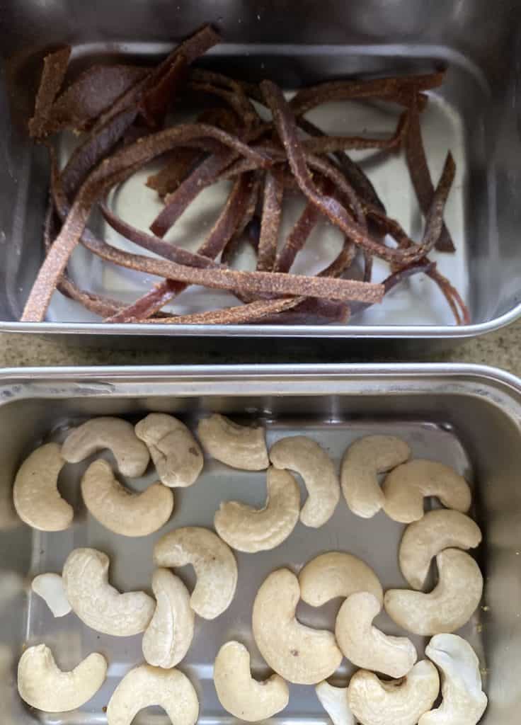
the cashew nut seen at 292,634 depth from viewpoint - 236 mm
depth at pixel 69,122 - 257 mm
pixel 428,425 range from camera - 257 mm
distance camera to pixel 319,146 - 252 mm
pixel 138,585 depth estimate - 247 mm
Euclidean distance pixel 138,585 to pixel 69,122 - 119 mm
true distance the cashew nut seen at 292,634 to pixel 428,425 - 63 mm
